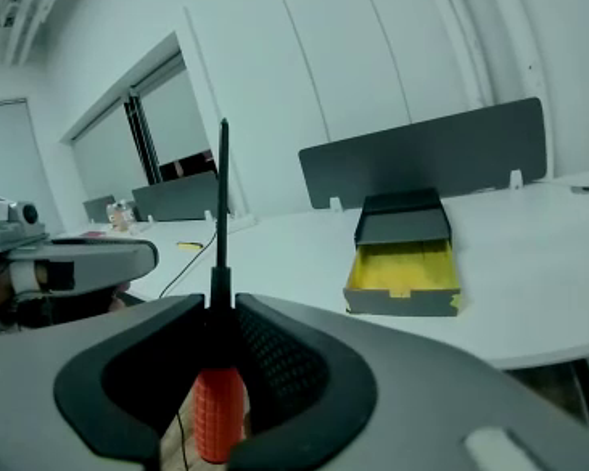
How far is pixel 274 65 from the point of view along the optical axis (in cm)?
83.3

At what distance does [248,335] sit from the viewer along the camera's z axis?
0.107m

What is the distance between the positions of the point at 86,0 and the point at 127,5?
71.7 cm

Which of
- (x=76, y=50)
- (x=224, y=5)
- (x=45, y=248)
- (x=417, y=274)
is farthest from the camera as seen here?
(x=76, y=50)

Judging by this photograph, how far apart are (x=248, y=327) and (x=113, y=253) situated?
0.356ft

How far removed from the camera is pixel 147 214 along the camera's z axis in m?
1.415

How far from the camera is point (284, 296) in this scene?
55.2 cm

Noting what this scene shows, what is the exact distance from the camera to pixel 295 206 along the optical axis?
1.099 metres

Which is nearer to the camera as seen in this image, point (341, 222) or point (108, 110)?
point (341, 222)

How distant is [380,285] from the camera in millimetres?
519

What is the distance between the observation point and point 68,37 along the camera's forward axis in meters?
1.071

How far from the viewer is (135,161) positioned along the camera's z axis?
1.534 meters

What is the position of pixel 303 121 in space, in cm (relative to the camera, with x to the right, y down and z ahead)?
(5.2, -44.7, 91.4)

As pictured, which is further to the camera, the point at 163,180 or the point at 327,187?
the point at 163,180

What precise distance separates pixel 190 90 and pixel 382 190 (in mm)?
1193

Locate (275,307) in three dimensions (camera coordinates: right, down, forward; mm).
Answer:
(-7, 30, 101)

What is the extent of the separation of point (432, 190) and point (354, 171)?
25.8 cm
